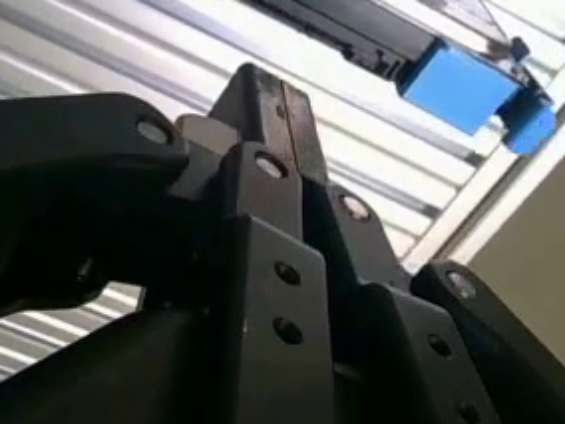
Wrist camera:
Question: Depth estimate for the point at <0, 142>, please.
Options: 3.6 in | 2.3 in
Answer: 3.6 in

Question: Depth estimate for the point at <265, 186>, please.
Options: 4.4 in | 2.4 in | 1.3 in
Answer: 4.4 in

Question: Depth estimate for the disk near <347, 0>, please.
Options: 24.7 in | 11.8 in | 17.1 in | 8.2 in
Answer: 8.2 in

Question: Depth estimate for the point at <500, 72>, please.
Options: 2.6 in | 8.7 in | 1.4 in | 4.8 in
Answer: 8.7 in

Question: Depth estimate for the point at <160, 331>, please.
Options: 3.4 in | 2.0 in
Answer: 3.4 in

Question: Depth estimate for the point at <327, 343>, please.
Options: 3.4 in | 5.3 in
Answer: 3.4 in

